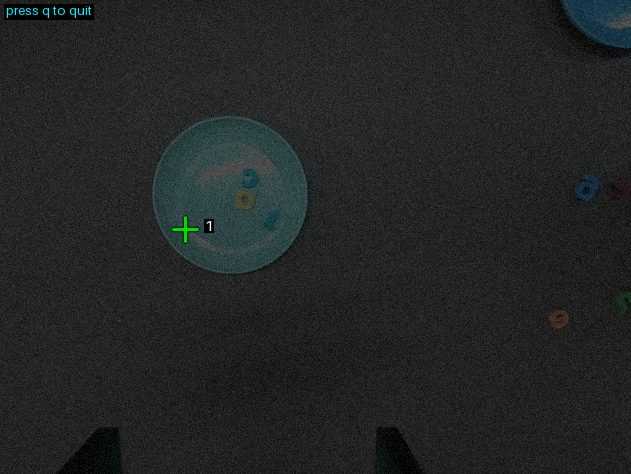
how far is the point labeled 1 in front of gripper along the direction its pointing Approximately 41.2 centimetres.
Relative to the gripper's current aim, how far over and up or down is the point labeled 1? 11.0 centimetres left, then 8.3 centimetres up.
